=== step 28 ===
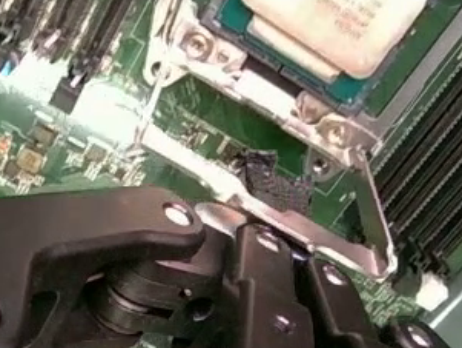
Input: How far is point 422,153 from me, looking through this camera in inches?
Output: 7.4 inches
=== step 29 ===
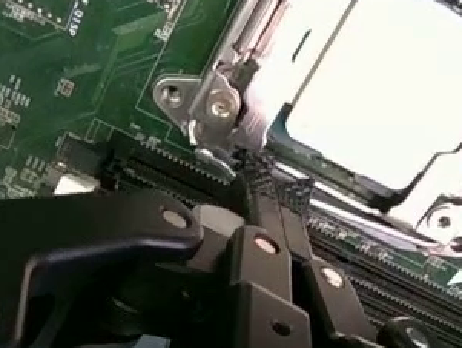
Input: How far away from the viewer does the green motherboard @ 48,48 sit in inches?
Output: 6.2 inches
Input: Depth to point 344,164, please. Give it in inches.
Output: 6.3 inches
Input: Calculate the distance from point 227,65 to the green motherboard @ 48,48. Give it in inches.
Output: 1.8 inches
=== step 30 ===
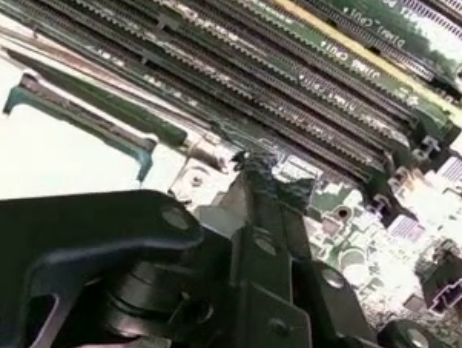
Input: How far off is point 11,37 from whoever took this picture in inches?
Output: 6.4 inches
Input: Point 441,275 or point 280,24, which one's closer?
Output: point 280,24
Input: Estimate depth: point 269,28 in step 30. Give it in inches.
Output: 6.1 inches
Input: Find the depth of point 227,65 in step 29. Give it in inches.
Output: 6.1 inches
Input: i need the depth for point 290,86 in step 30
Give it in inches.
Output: 6.4 inches
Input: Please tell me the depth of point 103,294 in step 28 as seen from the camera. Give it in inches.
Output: 4.2 inches
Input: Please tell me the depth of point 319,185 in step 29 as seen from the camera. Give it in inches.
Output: 6.6 inches
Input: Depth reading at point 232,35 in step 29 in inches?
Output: 6.0 inches
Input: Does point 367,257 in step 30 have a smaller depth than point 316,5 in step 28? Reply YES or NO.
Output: NO
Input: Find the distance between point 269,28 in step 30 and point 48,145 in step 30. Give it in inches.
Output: 2.7 inches
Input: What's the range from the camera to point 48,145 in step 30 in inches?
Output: 6.7 inches
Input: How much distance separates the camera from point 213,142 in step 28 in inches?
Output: 7.3 inches
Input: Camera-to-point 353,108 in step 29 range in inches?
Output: 6.1 inches
